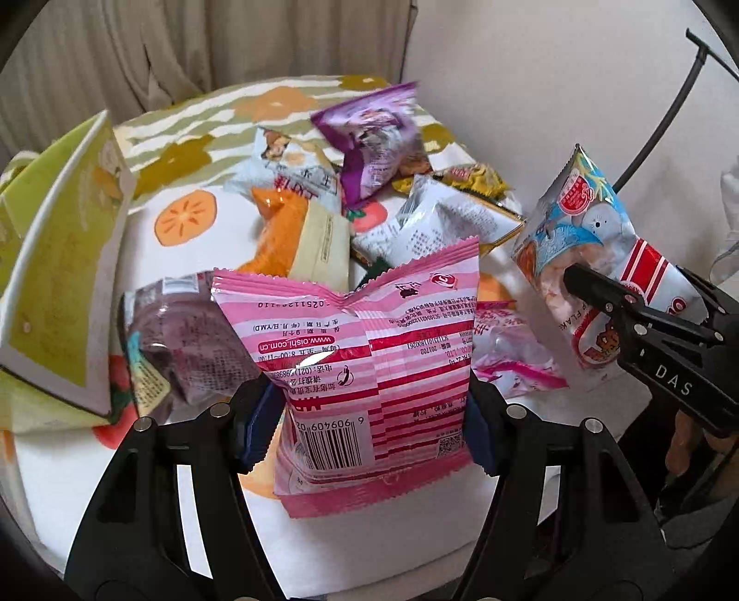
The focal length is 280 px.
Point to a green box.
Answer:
(60, 259)

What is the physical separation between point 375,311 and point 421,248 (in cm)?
13.4

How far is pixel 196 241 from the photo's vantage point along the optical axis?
251 mm

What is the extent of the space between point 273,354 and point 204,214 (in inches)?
10.40

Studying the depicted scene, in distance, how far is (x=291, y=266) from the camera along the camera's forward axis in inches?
7.13

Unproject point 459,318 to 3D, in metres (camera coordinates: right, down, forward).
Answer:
(0.030, 0.011, 0.089)

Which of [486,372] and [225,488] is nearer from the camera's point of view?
[225,488]

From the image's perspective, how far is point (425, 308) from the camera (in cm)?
9.1

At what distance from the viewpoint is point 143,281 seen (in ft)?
0.71

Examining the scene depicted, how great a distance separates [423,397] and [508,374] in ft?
0.40

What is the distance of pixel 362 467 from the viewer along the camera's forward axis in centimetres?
9.2

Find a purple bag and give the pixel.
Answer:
[374,134]

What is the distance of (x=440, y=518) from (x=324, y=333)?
0.502ft

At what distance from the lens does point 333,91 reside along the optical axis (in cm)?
89.7

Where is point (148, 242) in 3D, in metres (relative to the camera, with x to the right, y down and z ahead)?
(-0.246, -0.048, 0.242)

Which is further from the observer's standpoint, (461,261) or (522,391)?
(522,391)

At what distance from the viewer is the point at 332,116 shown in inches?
10.27

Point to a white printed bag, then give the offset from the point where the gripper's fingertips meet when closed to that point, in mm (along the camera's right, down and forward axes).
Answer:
(434,227), offset (51, -80, 81)

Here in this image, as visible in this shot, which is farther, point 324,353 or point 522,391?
point 522,391

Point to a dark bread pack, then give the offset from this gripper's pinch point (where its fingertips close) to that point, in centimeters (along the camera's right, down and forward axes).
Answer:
(180, 338), offset (-11.0, -0.4, 0.7)

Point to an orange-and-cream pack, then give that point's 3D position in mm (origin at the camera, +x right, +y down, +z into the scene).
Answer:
(300, 236), at (-49, -35, 195)

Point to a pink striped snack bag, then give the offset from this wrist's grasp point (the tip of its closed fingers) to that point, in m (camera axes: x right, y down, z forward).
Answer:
(370, 333), offset (0.001, -0.020, -0.044)

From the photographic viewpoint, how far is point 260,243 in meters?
0.19
